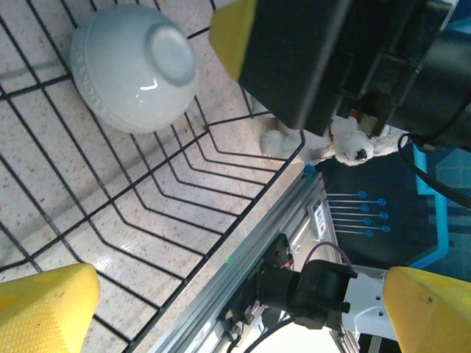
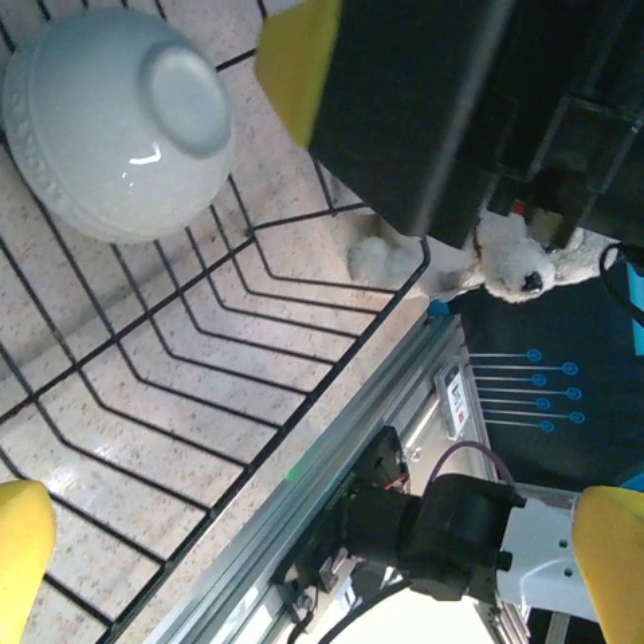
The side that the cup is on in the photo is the left.
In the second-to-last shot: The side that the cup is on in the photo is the left.
